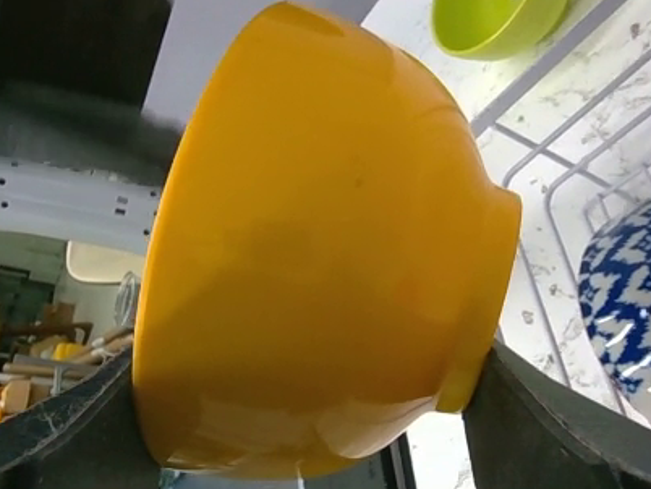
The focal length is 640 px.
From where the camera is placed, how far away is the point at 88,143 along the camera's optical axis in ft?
0.541

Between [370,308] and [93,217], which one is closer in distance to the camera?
[370,308]

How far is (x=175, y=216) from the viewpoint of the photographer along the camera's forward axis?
9.9 cm

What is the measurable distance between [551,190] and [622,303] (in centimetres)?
21.4

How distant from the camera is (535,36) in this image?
426 millimetres

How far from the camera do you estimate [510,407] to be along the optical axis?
105 millimetres

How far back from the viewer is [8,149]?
0.529 feet

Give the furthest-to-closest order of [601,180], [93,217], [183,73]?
[183,73], [93,217], [601,180]

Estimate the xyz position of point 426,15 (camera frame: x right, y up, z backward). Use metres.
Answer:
(0.095, 0.215, -0.597)

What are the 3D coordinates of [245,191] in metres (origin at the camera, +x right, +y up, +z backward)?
(-0.013, 0.008, -0.101)

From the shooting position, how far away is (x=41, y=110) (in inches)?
6.61

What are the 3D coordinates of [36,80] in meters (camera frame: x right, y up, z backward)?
(-0.084, 0.048, -0.184)

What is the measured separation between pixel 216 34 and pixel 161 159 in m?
0.655

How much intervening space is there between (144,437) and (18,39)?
123 millimetres

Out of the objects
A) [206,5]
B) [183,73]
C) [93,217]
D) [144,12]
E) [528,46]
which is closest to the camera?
[144,12]

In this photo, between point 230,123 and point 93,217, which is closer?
point 230,123

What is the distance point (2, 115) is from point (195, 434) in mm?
99

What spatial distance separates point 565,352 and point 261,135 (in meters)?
0.327

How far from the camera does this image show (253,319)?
0.336 feet

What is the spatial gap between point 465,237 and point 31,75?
137 mm

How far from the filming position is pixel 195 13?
0.751 meters

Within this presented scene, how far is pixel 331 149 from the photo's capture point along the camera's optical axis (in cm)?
10.5

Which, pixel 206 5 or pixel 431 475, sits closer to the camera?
pixel 431 475
